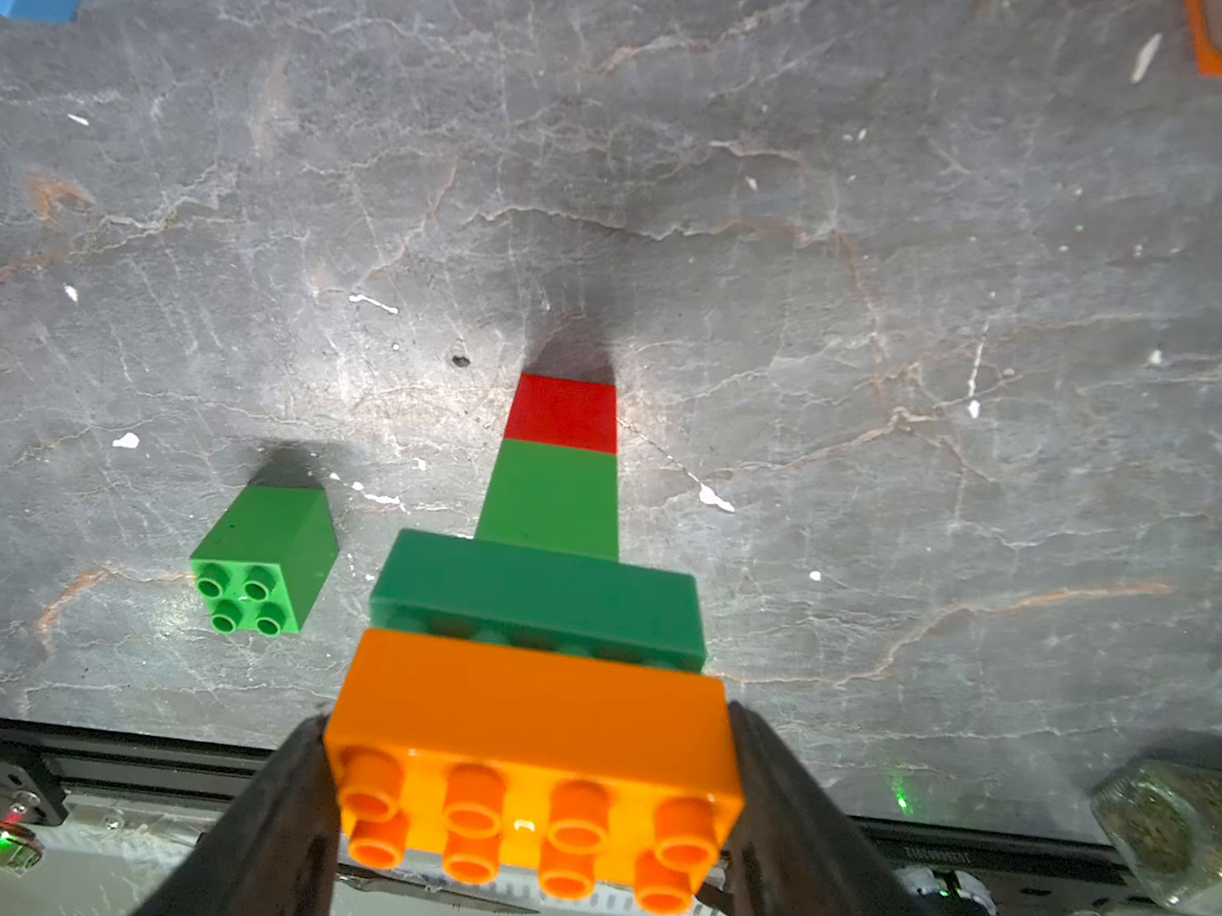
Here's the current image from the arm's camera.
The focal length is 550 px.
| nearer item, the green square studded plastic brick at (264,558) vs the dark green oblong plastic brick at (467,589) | the dark green oblong plastic brick |
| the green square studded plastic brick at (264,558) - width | 48 mm |
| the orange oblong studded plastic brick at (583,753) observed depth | 84 mm |
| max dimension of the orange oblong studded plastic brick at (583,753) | 62 mm |
